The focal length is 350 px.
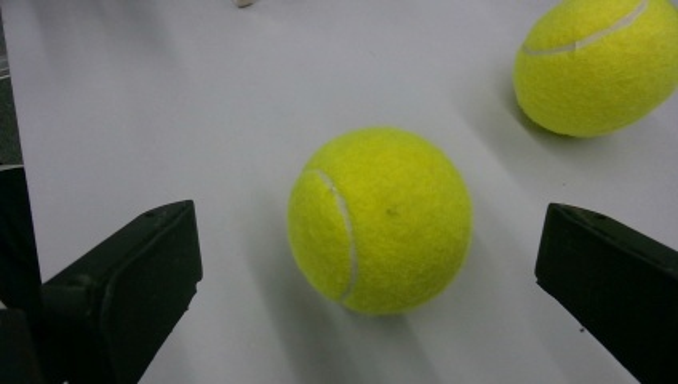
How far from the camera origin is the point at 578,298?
0.078m

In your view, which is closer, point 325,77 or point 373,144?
point 373,144

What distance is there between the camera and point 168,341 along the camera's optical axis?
0.140m

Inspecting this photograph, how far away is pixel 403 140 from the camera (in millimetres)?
112

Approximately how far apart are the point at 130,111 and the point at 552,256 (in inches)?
8.29

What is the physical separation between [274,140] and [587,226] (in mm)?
146

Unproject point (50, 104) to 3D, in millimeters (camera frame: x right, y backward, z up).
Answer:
(-163, -195, 49)

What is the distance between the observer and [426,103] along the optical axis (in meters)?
0.199

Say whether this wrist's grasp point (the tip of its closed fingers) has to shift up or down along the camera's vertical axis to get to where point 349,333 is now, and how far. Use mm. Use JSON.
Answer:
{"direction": "down", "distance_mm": 52}

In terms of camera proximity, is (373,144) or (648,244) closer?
(648,244)

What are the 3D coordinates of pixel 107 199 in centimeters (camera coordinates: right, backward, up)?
(-11.3, -16.9, -0.4)

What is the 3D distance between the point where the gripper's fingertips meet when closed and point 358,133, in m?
0.027

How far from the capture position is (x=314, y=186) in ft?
0.359

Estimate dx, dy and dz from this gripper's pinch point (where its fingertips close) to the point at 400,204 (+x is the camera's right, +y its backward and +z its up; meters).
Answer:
(0.009, 0.014, 0.003)

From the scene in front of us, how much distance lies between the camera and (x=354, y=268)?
101 millimetres

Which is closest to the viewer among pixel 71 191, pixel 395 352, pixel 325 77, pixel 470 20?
pixel 395 352

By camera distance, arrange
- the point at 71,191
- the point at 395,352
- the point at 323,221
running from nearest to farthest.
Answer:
1. the point at 323,221
2. the point at 395,352
3. the point at 71,191

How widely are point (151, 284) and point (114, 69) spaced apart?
0.641 feet

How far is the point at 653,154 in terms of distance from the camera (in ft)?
0.604

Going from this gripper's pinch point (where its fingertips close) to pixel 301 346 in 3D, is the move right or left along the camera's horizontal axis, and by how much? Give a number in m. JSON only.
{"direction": "left", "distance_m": 0.024}

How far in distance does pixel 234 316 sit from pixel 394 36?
18.9 centimetres

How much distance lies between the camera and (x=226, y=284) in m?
0.151

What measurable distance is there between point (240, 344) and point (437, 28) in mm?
217

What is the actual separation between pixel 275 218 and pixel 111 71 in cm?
14.3

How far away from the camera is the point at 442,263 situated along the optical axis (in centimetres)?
10.4

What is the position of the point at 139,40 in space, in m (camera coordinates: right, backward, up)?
(-0.127, -0.220, 0.096)
